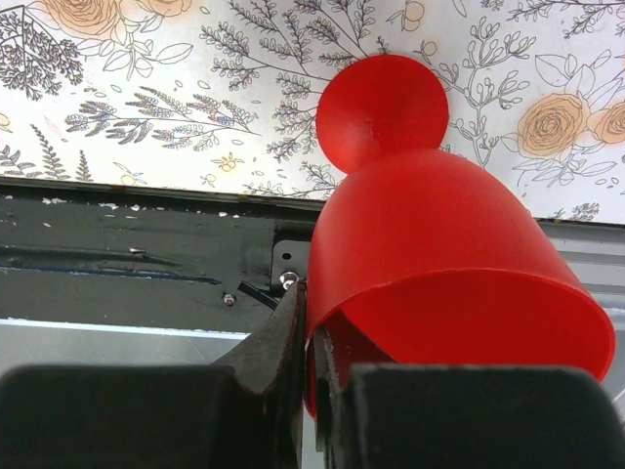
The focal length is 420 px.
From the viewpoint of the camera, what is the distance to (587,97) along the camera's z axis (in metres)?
0.23

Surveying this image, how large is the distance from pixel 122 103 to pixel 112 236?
0.323ft

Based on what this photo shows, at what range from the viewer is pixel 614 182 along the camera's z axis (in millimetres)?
269

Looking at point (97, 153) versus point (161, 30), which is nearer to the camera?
point (161, 30)

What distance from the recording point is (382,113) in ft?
0.76

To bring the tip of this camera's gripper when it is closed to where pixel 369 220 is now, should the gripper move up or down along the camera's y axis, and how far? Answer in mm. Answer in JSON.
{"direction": "up", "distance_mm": 24}

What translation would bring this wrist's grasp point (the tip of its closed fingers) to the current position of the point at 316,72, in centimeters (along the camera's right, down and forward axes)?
(0.3, -10.6, 7.6)

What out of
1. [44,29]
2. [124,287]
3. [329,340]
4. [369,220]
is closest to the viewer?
[329,340]

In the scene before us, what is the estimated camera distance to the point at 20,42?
0.697ft

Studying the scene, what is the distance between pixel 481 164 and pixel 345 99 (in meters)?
0.10

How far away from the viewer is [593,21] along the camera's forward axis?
0.21m

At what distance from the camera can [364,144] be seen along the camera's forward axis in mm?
240

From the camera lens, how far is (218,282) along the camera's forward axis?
12.30 inches

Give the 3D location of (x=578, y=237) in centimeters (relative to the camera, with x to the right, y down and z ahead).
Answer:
(18.9, 0.2, 29.9)

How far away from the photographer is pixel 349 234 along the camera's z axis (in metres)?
0.12

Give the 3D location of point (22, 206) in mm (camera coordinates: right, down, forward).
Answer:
(-189, -18, 273)

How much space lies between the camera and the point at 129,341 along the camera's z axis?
357 mm

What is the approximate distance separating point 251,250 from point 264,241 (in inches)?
0.48

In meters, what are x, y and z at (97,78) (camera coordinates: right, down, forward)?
(-0.115, -0.083, 0.225)

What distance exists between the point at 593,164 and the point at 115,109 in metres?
0.29

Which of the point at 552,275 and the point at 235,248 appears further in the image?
the point at 235,248

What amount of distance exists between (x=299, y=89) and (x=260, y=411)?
0.21 meters

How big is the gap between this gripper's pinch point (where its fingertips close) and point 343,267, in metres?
0.04

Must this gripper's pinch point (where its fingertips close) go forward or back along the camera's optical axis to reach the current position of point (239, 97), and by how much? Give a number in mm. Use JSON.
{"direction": "forward", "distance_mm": 83}

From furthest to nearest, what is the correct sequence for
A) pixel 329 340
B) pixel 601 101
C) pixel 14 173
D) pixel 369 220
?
pixel 14 173 → pixel 601 101 → pixel 369 220 → pixel 329 340

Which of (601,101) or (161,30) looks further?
(601,101)

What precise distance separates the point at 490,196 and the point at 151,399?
0.350 feet
